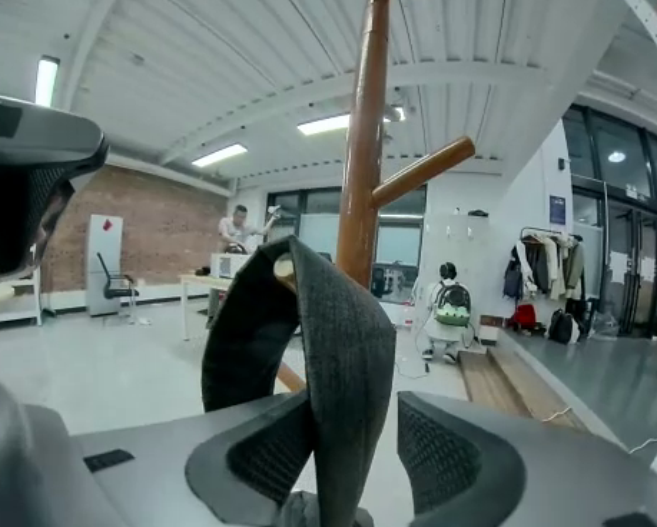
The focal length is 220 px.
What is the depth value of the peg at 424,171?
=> approx. 15.4 cm
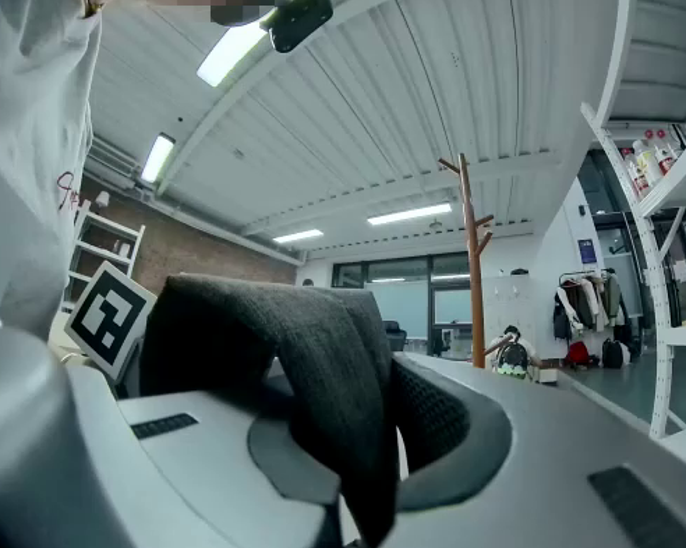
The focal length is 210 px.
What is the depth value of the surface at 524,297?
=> approx. 246.1 cm
